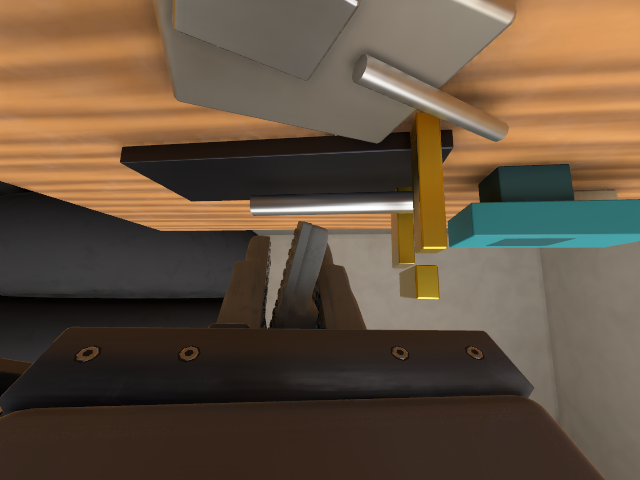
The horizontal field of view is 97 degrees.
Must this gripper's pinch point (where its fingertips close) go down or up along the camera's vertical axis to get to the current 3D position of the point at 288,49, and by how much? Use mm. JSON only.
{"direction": "up", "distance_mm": 115}

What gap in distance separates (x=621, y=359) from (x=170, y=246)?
15.134 ft

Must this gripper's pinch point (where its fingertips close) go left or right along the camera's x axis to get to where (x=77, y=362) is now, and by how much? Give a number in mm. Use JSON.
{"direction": "left", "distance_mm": 33}

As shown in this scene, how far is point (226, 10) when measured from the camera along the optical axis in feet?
0.459

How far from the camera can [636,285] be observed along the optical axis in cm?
298.4

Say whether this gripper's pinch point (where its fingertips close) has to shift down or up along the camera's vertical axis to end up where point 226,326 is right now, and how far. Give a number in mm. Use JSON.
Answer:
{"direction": "down", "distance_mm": 19}

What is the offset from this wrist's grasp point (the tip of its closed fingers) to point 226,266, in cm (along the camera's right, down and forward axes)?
(-32.4, 8.9, 87.9)

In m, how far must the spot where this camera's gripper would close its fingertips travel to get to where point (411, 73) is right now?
0.140

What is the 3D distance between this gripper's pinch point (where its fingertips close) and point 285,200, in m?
0.189

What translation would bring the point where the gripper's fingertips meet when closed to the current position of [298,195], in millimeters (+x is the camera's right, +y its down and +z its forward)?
(-8, -61, 181)

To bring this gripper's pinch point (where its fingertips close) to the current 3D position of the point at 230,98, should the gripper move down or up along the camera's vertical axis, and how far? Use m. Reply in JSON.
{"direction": "up", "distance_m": 0.112}

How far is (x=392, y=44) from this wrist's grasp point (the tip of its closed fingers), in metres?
0.133

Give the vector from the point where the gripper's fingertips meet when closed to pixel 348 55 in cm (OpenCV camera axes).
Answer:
(3.5, -11.8, 0.9)

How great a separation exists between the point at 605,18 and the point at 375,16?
0.134 metres

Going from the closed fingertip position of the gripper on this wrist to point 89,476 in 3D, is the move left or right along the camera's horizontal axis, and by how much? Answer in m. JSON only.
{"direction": "left", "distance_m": 0.016}

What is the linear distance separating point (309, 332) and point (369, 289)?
4860 millimetres

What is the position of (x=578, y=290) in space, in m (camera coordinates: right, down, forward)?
(3.410, 0.666, 3.768)

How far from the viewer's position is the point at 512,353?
435.6 centimetres

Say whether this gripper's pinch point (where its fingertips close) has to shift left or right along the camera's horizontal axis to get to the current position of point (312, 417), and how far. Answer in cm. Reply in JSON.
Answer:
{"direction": "right", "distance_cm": 1.6}

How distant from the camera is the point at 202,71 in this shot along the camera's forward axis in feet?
0.610
